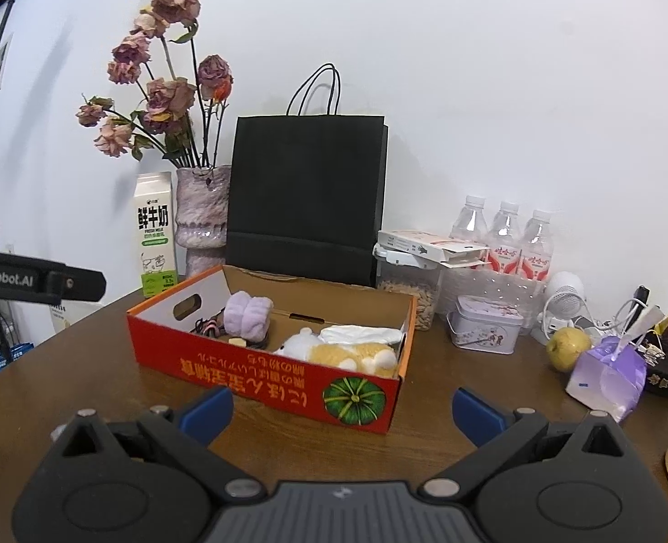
depth at the point at x=218, y=275: 54.9 cm
the point at x=150, y=371 observed depth: 36.5 cm
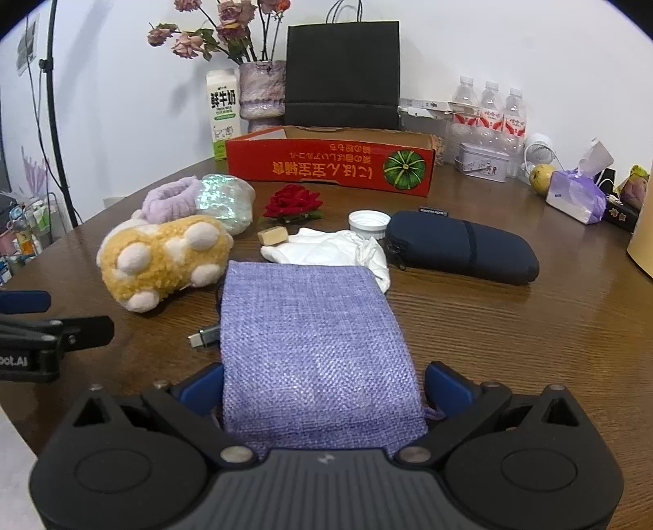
depth at the point at x=576, y=383: 14.4 cm
the point at x=350, y=435 observed depth: 11.8 cm
